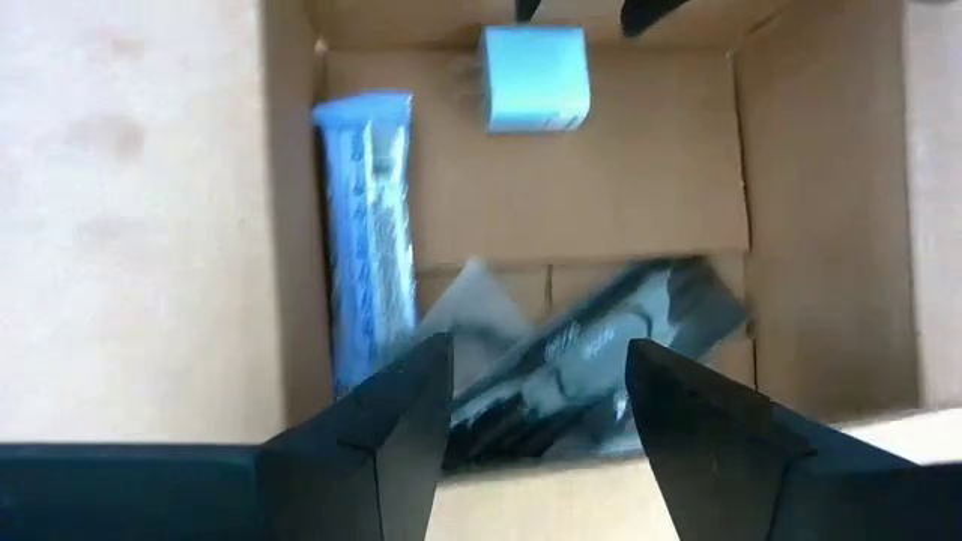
Would telling the robot to swing its gripper leftward in the camera frame send it away from it or toward it, with respect to the blue snack bar wrapper at (369, 226)?
toward it
If I put my fingers on the left side of the blue snack bar wrapper at (369, 226), from the camera's view, are they between the blue snack bar wrapper at (369, 226) and the pale blue wall charger at (535, 78)?
no
Scanning this photo from top to bottom, which do you reach first, the blue snack bar wrapper at (369, 226) or the pale blue wall charger at (535, 78)?
the pale blue wall charger
